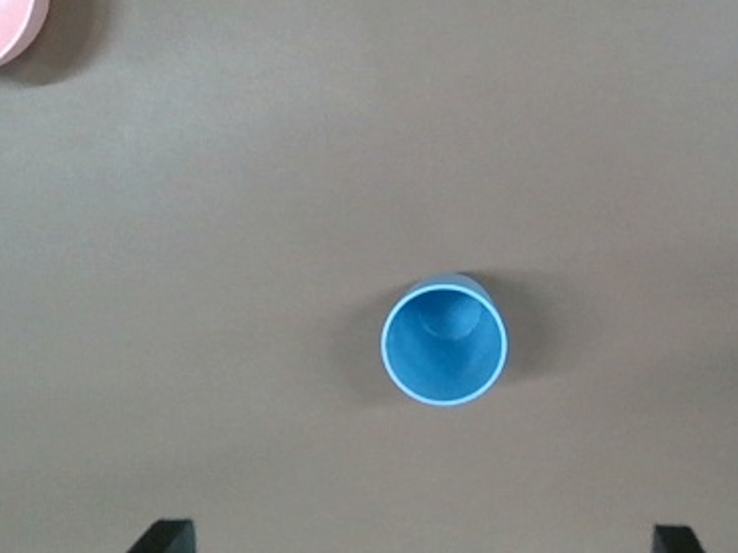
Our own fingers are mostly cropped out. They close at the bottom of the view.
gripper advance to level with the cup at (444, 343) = 16.3 inches.
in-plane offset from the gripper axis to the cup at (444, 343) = Left: 0.5 inches; down: 2.0 inches.
